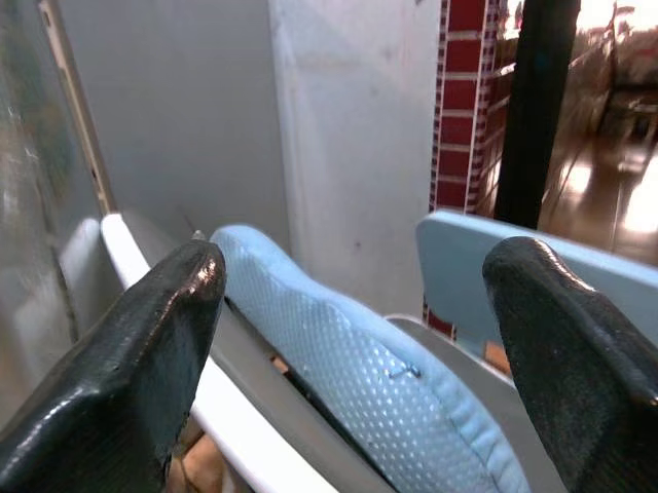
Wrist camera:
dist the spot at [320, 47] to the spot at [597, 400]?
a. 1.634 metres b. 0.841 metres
b.
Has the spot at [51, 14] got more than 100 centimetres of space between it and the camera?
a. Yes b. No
b.
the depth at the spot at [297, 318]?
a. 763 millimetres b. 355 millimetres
b.
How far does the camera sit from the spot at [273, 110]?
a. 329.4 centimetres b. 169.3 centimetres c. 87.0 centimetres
c.
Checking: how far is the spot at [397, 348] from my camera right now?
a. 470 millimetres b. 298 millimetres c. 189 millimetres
b.
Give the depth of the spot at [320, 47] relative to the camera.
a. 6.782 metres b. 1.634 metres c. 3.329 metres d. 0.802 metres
d.
